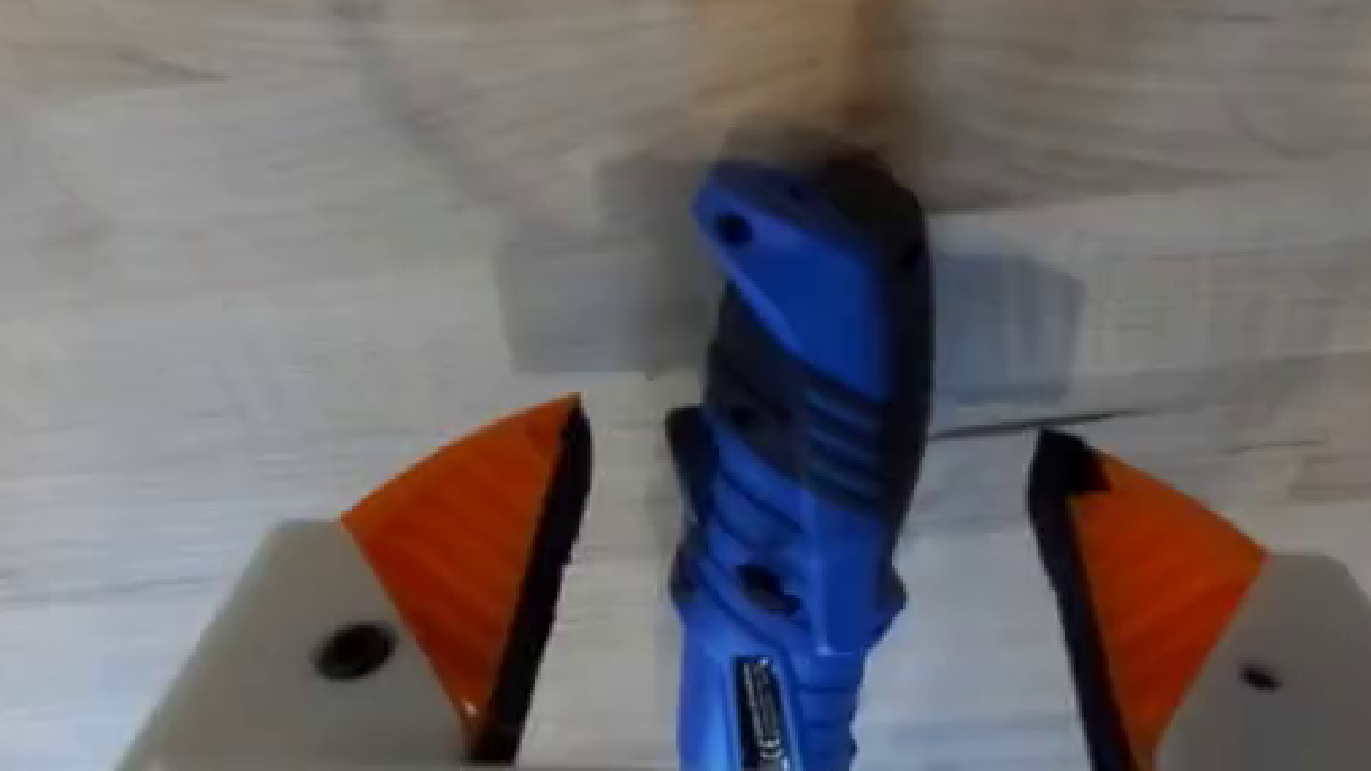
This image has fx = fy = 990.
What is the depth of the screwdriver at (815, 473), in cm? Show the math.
True span ~ 5.2 cm
Endpoints: (673, 455), (914, 486)
Span in the image = sqrt((914 - 673)**2 + (486 - 455)**2) = 243 px
Depth = focal length * true span / span in the image = 990 * 5.2 / 243 = 21.2 cm
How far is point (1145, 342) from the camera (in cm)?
22.7
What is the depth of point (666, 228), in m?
0.213
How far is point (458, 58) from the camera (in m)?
0.193
